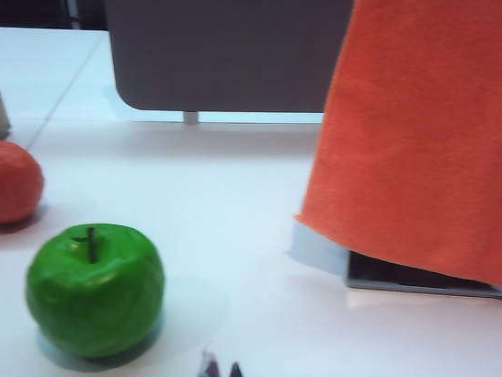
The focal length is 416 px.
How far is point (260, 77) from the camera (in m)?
0.606
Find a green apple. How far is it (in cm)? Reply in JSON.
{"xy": [96, 288], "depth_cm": 22.4}
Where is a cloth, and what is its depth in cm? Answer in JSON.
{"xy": [439, 148], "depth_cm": 30.7}
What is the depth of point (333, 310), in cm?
31.6
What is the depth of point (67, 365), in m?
0.260
